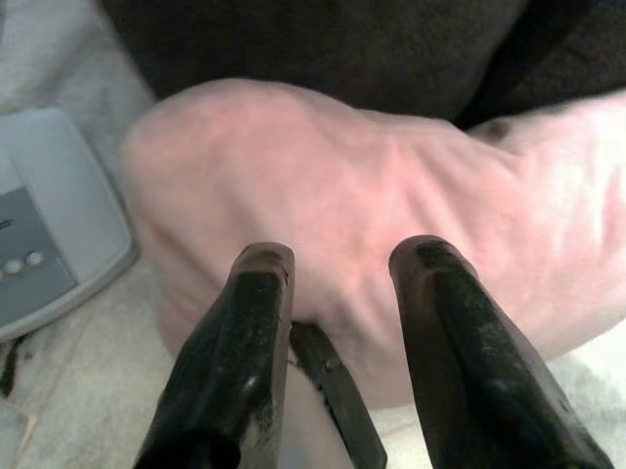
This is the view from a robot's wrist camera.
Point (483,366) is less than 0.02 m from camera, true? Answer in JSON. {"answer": false}
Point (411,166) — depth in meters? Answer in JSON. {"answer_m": 0.185}
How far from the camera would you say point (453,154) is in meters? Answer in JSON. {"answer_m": 0.191}
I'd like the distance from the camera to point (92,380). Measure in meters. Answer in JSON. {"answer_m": 0.425}
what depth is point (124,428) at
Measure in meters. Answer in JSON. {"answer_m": 0.412}
